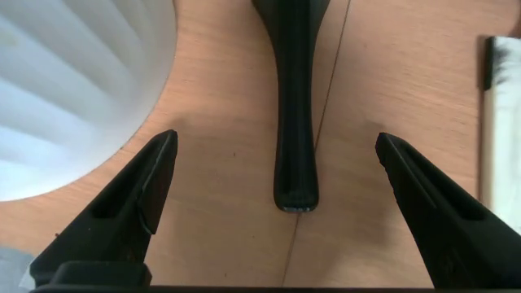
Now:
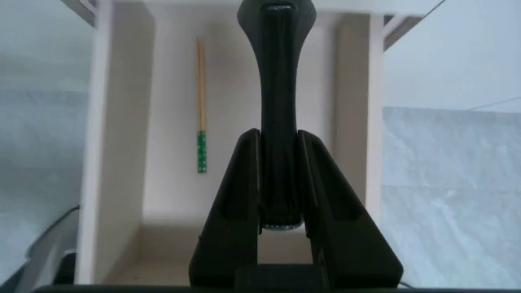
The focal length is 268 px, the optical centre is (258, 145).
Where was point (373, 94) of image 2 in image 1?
out of view
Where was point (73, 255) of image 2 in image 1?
out of view
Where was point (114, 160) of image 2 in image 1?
out of view
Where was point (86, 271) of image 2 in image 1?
out of view
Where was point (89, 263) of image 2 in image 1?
out of view
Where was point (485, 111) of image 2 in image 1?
hidden
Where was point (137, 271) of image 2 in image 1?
out of view
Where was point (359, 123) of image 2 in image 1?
out of view
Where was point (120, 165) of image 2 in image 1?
out of view
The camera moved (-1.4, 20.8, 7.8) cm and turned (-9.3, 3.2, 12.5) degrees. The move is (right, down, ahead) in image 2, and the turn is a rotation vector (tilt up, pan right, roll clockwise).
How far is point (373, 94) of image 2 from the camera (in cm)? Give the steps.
In image 1: out of view, so can't triangulate
Depth by eye ≈ 34.6 cm
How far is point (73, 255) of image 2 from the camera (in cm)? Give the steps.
In image 1: out of view, so can't triangulate
Depth by eye ≈ 57.7 cm
